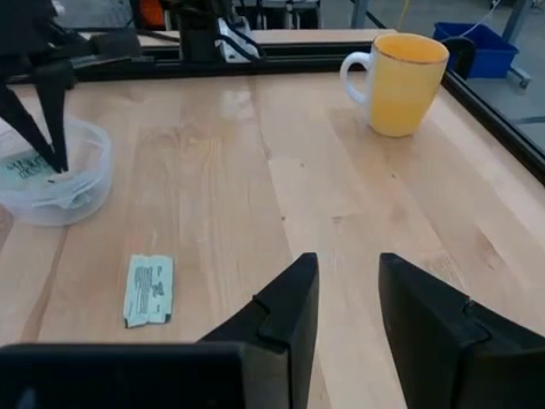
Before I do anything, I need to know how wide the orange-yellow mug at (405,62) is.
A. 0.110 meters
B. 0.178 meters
A
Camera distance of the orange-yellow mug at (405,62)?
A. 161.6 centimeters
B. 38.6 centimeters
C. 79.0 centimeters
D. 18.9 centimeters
B
